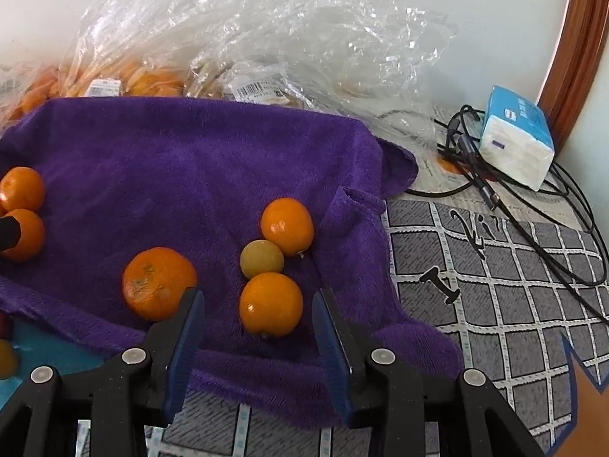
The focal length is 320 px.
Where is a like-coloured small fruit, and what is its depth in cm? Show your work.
Location: (261, 256)
Edge pixels: (239, 262), (282, 252)
Apparent size = √((282 - 239)² + (262 - 252)²) = 44 px
True size ≈ 2.4 cm
Distance from the camera = focal length · true size / apparent size = 320 · 2.4 / 44 = 17.5 cm
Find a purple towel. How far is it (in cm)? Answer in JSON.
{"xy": [185, 175], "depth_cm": 24.2}
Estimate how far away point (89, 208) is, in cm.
21.9
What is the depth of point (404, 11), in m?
0.219
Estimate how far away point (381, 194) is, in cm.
23.3
